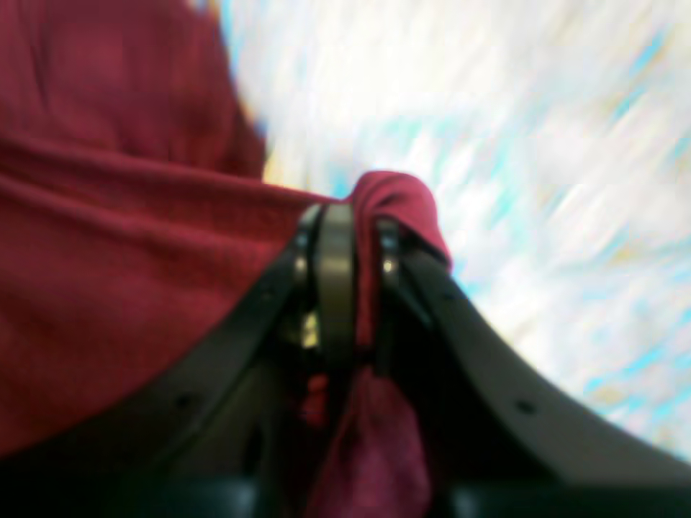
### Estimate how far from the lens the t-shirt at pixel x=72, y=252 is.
0.157 meters

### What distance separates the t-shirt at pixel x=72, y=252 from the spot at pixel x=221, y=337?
0.122 meters

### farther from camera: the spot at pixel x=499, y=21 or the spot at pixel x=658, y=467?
The spot at pixel x=499, y=21

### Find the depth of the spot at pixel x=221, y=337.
0.072 meters

